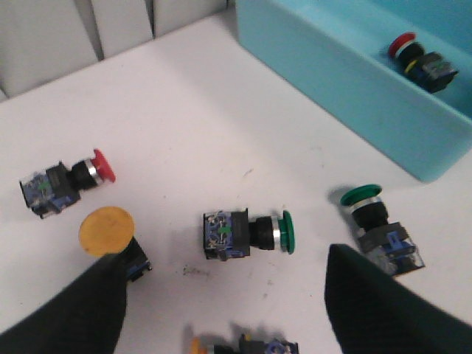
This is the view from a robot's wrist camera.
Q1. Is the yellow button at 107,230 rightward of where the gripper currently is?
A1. No.

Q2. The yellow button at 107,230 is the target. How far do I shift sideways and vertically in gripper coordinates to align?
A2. The gripper should go 82 millimetres left and 53 millimetres down.

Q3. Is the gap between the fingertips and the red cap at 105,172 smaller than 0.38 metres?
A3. Yes.

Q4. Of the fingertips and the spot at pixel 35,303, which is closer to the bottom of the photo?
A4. The spot at pixel 35,303 is nearer the bottom of the photo than the fingertips.

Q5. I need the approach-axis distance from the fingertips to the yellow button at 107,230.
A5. It's 111 millimetres.

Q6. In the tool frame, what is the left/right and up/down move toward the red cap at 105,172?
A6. The alignment correction needed for the red cap at 105,172 in the end effector's frame is 109 millimetres left and 47 millimetres down.

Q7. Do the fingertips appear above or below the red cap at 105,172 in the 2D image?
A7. The fingertips appear below the red cap at 105,172 in the 2D image.

